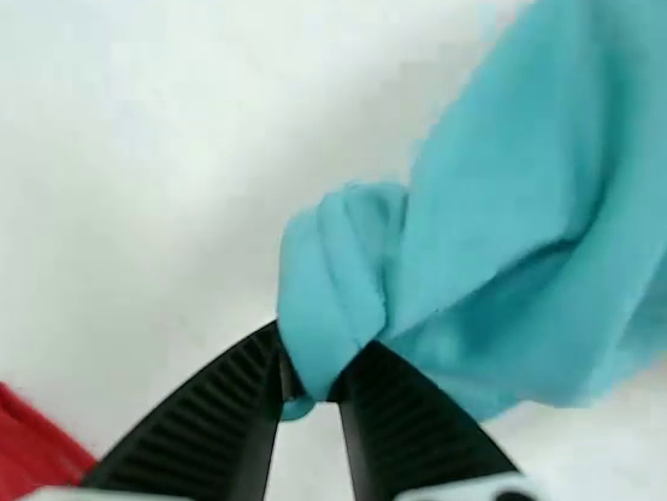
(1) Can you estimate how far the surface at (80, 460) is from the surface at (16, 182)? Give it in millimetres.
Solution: approx. 133 mm
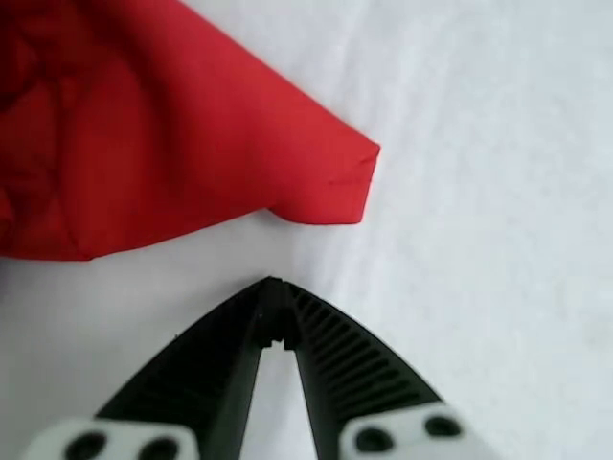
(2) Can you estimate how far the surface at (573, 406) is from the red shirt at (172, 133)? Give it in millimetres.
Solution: approx. 143 mm
